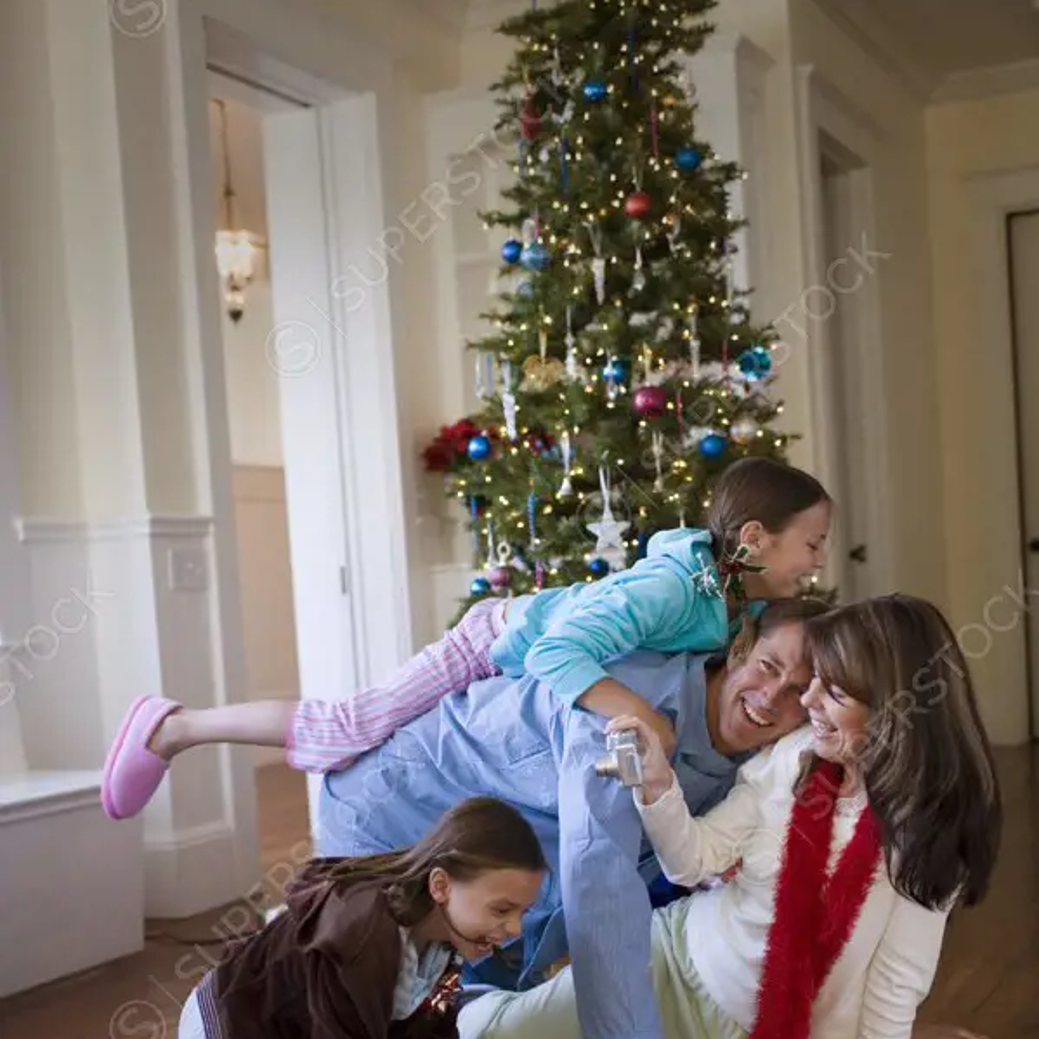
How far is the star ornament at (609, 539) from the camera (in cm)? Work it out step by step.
Opposite edges: (610, 509), (606, 565)
Real span: about 13.6 cm
Span in the image = sqrt((610 - 606)^2 + (565 - 509)^2) = 56 px
Focal length: about 1650 px
Distance = focal length * real span / span in the image = 1650 * 13.6 / 56 = 400.7 cm
